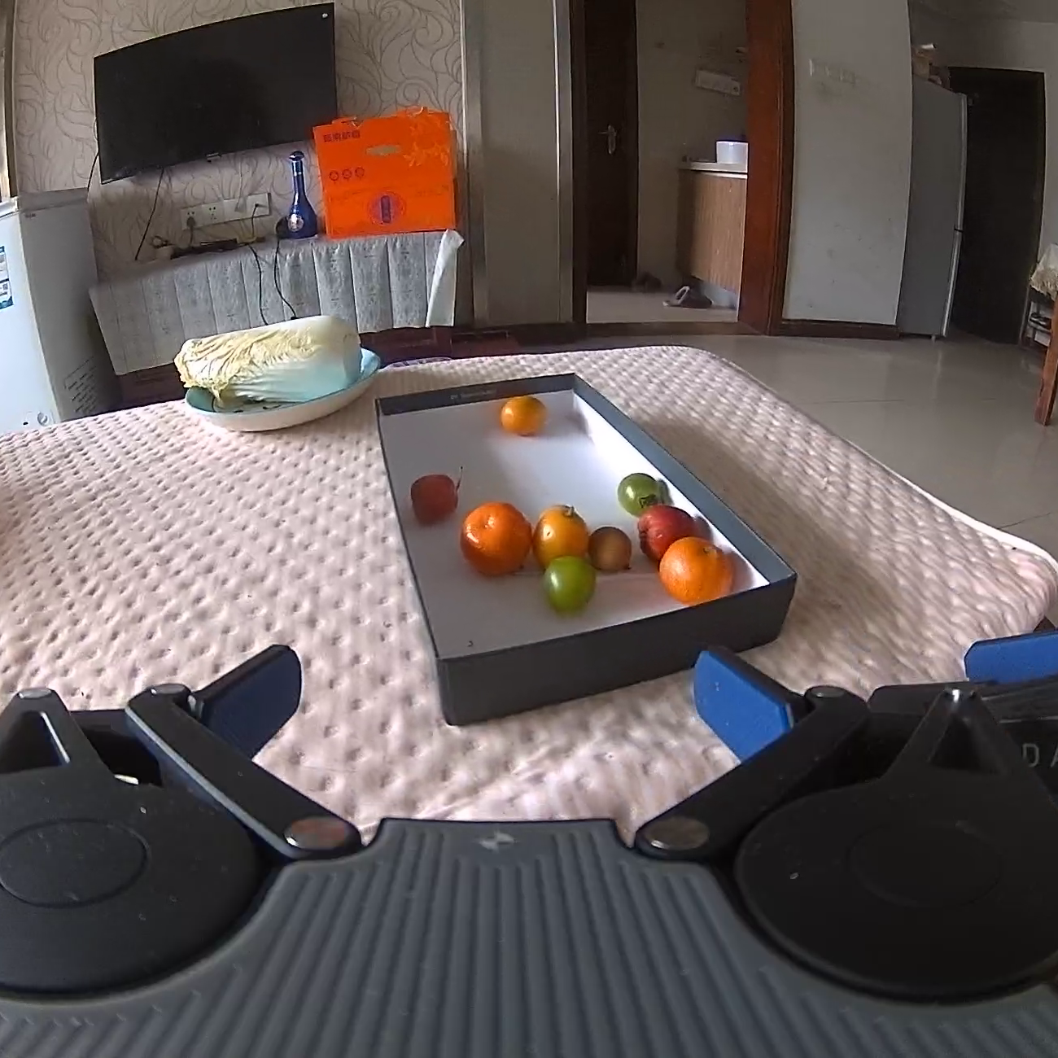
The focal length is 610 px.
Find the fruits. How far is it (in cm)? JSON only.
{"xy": [566, 544], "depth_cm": 32.2}
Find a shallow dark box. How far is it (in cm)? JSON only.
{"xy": [607, 660], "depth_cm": 25.3}
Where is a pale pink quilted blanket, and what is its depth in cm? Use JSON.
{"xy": [119, 553], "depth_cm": 37.3}
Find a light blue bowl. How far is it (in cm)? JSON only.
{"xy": [306, 410], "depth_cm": 51.6}
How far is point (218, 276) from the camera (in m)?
1.636
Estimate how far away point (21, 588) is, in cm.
33.3
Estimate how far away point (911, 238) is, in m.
2.382
